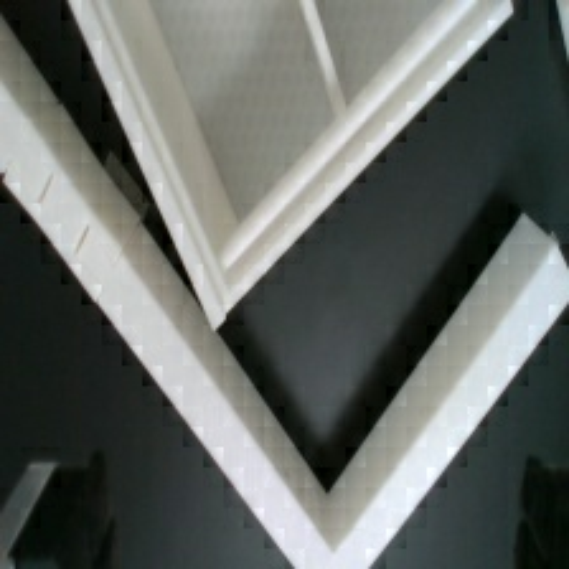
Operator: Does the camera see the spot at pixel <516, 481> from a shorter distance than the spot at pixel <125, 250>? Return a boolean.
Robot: false
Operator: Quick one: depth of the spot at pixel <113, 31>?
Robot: ~14.5 cm
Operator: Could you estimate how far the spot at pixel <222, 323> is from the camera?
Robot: ~23.3 cm
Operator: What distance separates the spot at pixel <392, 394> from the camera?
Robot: ~24.7 cm
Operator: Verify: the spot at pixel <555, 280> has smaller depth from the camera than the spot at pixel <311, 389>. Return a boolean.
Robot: true
